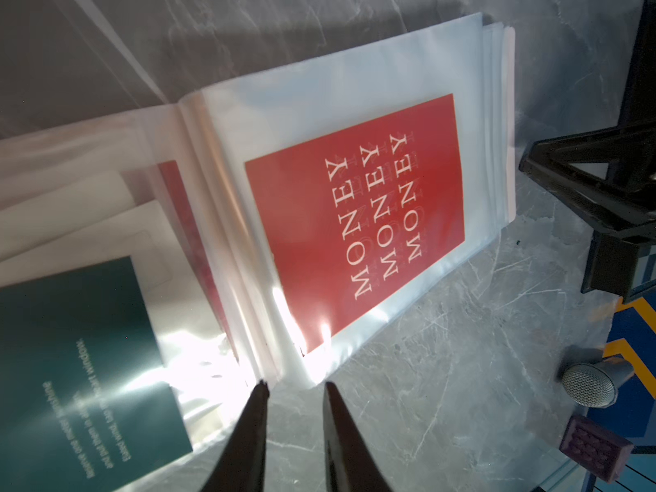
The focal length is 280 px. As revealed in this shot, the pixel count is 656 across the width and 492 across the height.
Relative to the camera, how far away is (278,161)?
4.59 inches

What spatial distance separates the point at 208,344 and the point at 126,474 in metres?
0.063

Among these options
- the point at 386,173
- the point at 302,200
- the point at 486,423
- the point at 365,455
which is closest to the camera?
the point at 365,455

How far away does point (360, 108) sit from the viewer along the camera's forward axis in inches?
5.46

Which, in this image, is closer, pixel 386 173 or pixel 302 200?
pixel 302 200

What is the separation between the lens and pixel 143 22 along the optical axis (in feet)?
0.319

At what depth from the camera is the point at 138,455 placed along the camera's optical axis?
0.109 m

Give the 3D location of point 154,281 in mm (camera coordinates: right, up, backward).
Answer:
(-65, -12, -96)

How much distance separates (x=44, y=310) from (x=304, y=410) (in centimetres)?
14.8

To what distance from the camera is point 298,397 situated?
6.86 inches

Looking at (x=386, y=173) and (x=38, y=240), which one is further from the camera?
(x=386, y=173)

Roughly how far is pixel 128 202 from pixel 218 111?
46 millimetres

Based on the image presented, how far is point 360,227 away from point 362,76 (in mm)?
69

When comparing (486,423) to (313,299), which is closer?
(313,299)

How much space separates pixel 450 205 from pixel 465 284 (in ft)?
0.288

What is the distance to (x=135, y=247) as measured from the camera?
91 mm

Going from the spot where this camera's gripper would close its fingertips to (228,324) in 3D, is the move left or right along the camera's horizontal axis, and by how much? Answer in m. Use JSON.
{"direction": "left", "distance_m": 0.033}

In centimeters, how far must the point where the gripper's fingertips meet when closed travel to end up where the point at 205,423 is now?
5.4

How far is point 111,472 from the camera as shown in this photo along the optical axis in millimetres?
104

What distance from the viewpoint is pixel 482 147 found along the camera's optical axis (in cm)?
21.2

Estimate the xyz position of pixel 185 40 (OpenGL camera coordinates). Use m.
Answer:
(-0.059, 0.079, -0.106)

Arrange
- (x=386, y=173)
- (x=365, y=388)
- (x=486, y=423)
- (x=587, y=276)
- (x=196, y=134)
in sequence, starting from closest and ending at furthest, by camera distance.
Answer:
(x=196, y=134) < (x=386, y=173) < (x=365, y=388) < (x=486, y=423) < (x=587, y=276)

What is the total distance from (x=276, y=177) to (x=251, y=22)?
0.220 ft

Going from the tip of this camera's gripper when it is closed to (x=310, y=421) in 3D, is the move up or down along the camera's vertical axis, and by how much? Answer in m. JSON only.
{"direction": "down", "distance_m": 0.060}

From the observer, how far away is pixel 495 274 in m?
0.274

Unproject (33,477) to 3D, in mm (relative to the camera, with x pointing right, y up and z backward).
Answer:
(-107, -79, -89)

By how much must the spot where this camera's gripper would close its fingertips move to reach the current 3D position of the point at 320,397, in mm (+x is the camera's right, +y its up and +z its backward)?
(5, -45, -89)
